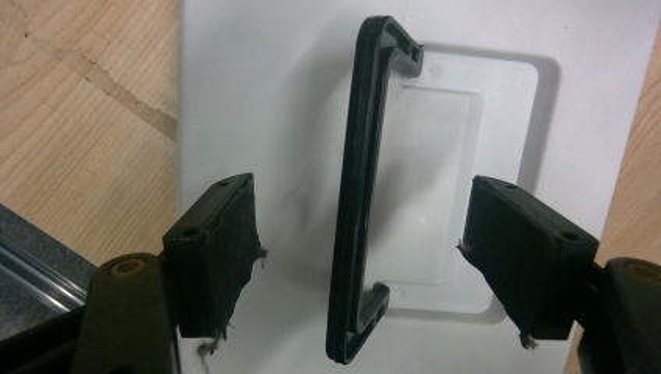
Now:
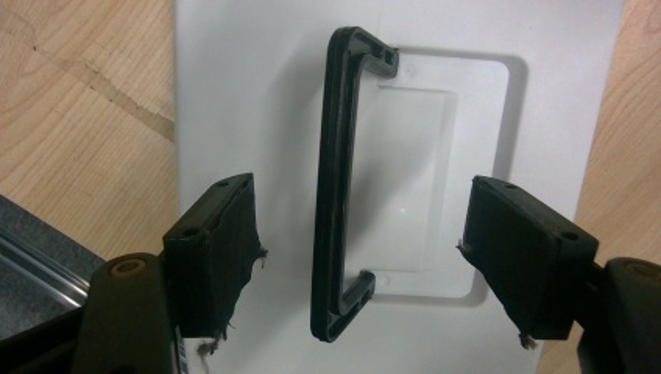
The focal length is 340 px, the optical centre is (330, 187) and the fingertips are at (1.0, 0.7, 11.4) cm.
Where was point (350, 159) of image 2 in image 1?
[376, 161]
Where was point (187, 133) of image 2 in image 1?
[190, 130]
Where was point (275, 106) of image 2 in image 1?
[288, 103]
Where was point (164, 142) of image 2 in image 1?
[164, 140]
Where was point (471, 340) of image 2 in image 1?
[490, 359]
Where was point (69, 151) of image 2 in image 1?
[60, 147]
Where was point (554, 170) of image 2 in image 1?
[583, 179]
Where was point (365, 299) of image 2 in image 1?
[380, 315]
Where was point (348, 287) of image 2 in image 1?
[362, 302]
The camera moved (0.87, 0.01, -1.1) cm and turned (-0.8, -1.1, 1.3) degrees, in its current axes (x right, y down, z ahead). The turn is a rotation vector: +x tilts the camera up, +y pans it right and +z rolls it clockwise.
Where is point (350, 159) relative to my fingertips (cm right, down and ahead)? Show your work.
Match in image 1: (376, 161)
Lens distortion: small
Corrected for the turn = (376, 161) rotated by (0.8, 1.1, -1.3) degrees = (382, 155)
Disparity in x = 382 - 350 = 32 px
Pixels from centre = 382 - 330 = 52 px
Depth = (focal length · move right - pixels from centre · move ahead) / disparity = (340 · 0.87 - 52 · (-1.1)) / 32 = (295.8 - (-57.2)) / 32 = 353 / 32 = 11.0 cm
Right of the camera = (x - centre x) · depth / focal length = (350 - 330) · 11.0 / 340 = 0.6 cm
Down from the camera = (y - centre y) · depth / focal length = (159 - 187) · 11.0 / 340 = -0.9 cm
From the fingertips = (right, down, depth) - fingertips = (0.6, -0.9, 11.0) - (1.0, 0.7, 11.4) = (-0.4, -1.6, -0.4) cm
Between the fingers? maybe
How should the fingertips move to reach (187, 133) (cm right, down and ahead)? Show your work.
Match in image 1: (190, 130)
Lens distortion: small
Corrected for the turn = (190, 130) rotated by (0.8, 1.1, -1.3) degrees = (196, 129)
Disparity in x = 196 - 187 = 9 px, too small to triangulate
Depth by eye ≈ 14.8 cm
Right of the camera = (x - centre x) · depth / focal length = (187 - 330) · 14.8 / 340 = -6.2 cm
Down from the camera = (y - centre y) · depth / focal length = (133 - 187) · 14.8 / 340 = -2.4 cm
From the fingertips = (right, down, depth) - fingertips = (-6.2, -2.4, 14.8) - (1.0, 0.7, 11.4) = (-7.2, -3.1, 3.4) cm
Between the fingers? no
